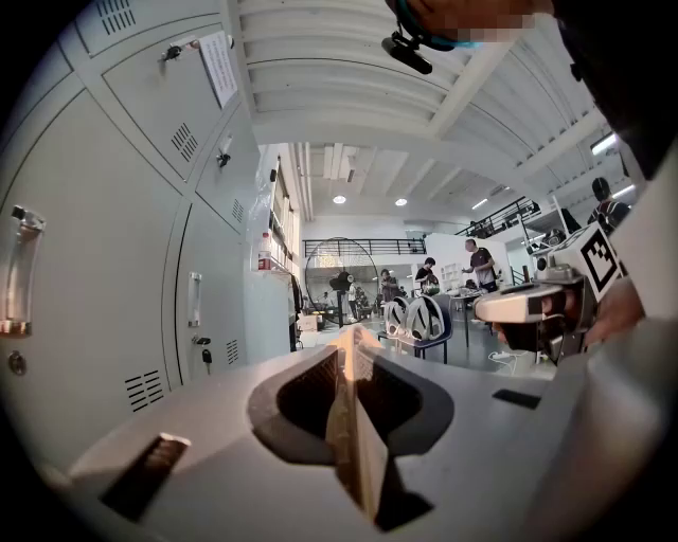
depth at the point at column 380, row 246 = 6.63 m
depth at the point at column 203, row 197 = 0.28 m
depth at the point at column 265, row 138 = 1.13 m
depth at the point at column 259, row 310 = 0.53 m
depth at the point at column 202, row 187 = 0.27 m
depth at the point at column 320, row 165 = 4.50 m
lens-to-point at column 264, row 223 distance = 0.95 m
